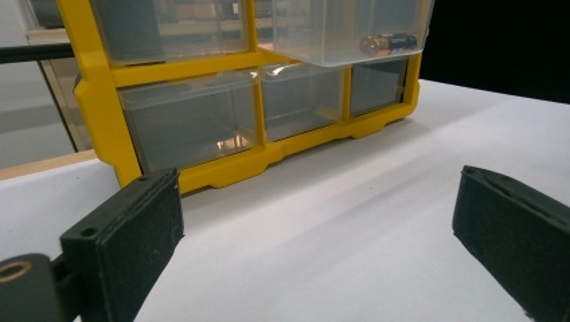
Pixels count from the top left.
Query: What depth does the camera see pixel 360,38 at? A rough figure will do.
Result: 22 cm.
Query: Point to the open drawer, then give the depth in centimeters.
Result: 348,34, 21 cm
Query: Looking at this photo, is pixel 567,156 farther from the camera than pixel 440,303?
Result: Yes.
